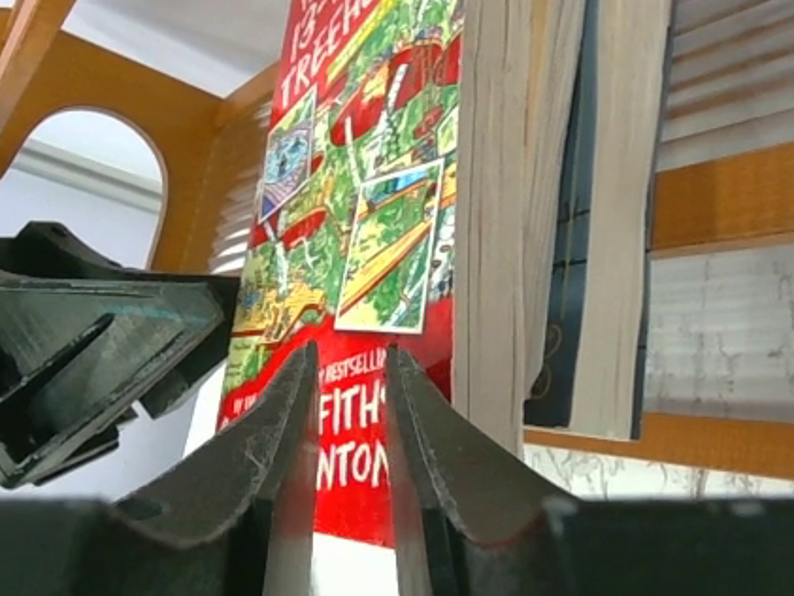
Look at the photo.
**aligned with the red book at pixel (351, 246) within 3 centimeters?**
yes

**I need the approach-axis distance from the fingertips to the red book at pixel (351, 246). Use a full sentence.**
The red book at pixel (351, 246) lies ahead of the gripper tips, along the gripper axis, by 4.3 centimeters.

